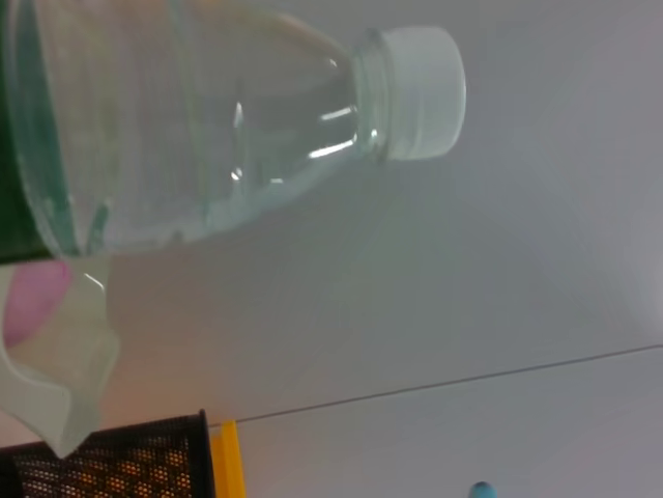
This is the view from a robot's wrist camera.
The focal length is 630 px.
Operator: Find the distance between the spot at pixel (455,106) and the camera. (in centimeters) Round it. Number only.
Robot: 15
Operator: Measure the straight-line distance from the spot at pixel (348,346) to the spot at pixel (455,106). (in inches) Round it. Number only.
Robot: 15
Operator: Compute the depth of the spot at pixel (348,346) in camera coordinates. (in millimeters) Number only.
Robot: 522
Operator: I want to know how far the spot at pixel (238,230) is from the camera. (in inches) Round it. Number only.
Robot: 17
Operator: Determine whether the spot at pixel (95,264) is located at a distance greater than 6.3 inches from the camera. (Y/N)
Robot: Y
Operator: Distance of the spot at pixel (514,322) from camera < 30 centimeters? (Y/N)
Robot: N
